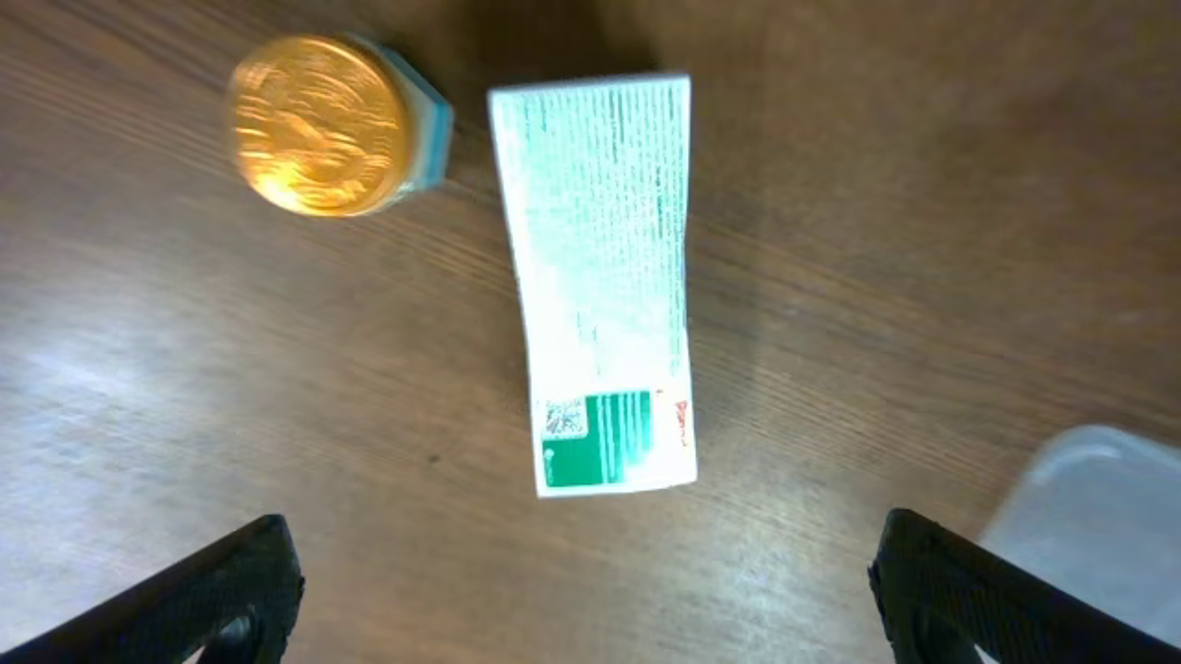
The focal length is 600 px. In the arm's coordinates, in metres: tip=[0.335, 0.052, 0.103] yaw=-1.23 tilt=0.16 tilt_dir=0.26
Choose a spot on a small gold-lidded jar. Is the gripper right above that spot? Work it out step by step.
Small gold-lidded jar: at (329, 118)
Spot straight below the gripper: (585, 368)
Offset right in the image ~ -0.057 m
Offset up in the image ~ 0.067 m
Image right, in the arm's axes = (cos(yaw), sin(yaw)) = (cos(-1.23), sin(-1.23)) = (0.334, -0.942)
Image up, in the arm's axes = (-sin(yaw), cos(yaw)) = (0.942, 0.334)
Move = offset right * image right + offset up * image up = -0.057 * (0.334, -0.942) + 0.067 * (0.942, 0.334) = (0.044, 0.076) m
Target = tip + move = (0.335, 0.052) + (0.044, 0.076) = (0.379, 0.128) m
Distance to move = sqrt(0.044**2 + 0.076**2) = 0.088 m
Lined up (within 0.02 m)? 0.088 >= 0.02, so no
